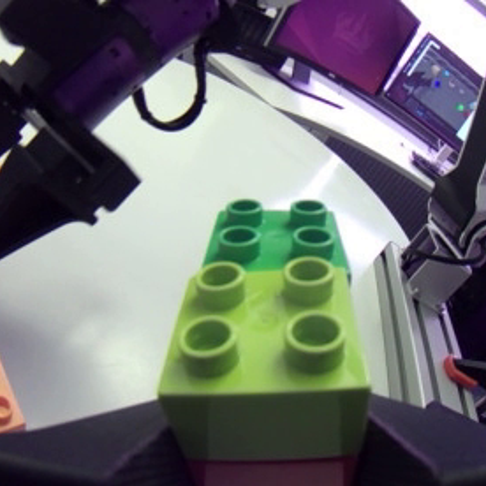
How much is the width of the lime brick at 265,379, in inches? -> 1.4 inches
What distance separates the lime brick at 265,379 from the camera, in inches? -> 2.6 inches
